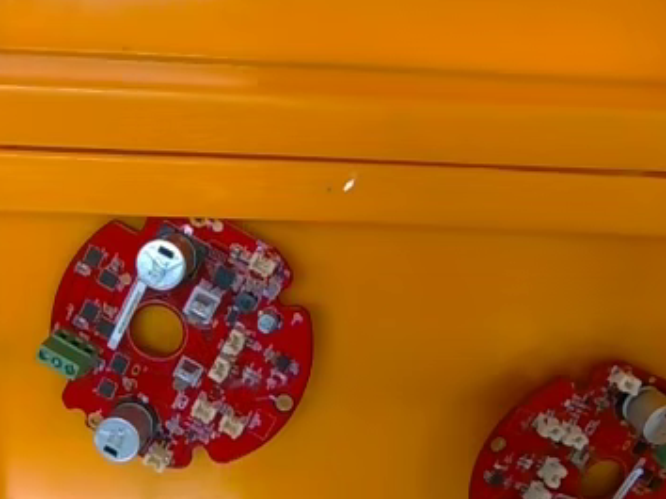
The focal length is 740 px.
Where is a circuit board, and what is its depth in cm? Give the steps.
Pixel: (239, 362)
Edge pixels: (70, 266), (294, 409)
Apparent size = √((294 - 70)² + (409 - 266)²) = 266 px
Physical size ≈ 9.1 cm
Distance from the camera = focal length · physical size / apparent size = 740 · 9.1 / 266 = 25.3 cm
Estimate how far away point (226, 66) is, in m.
0.23
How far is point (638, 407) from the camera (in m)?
0.26
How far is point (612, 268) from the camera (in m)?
0.26
